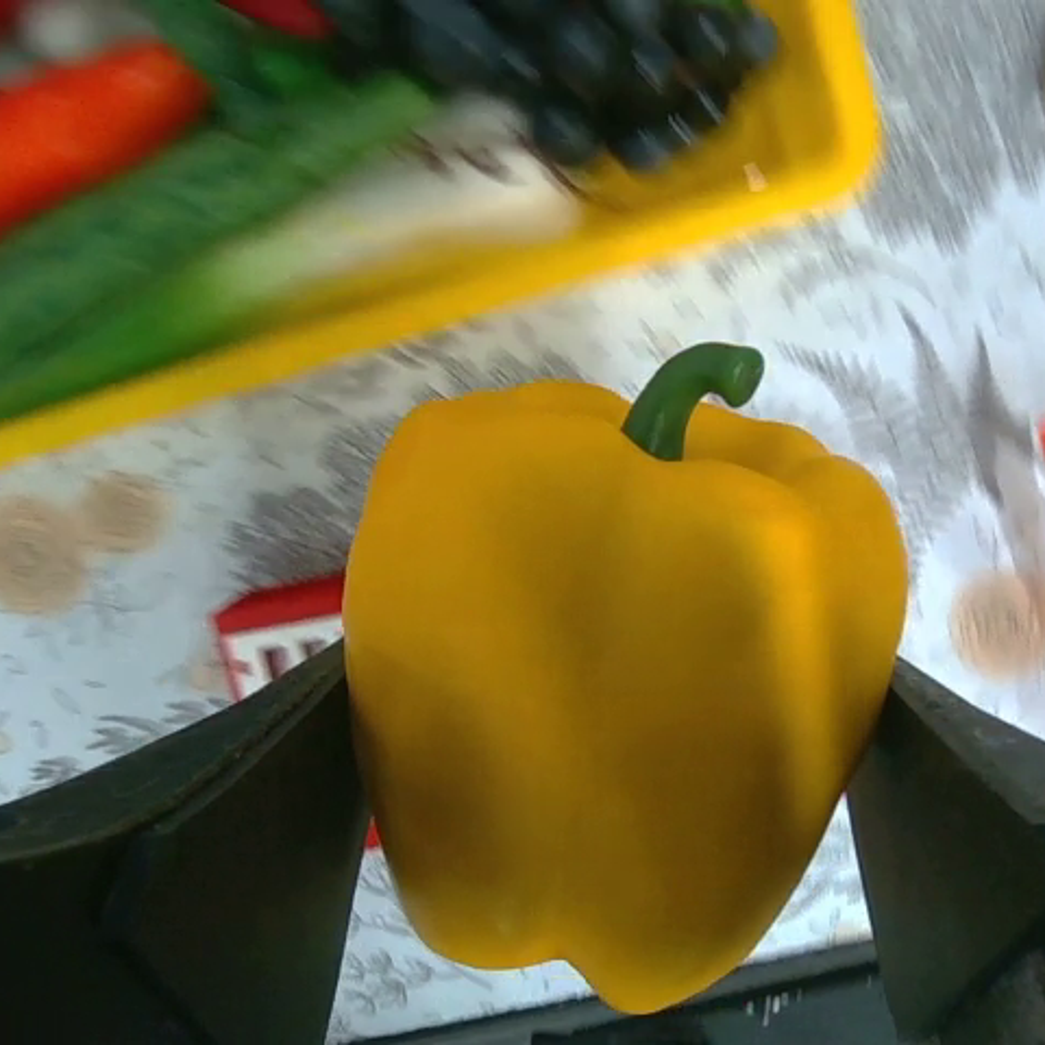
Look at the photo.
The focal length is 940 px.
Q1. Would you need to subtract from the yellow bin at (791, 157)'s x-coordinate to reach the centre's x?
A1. yes

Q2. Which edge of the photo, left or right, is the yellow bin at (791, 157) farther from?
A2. left

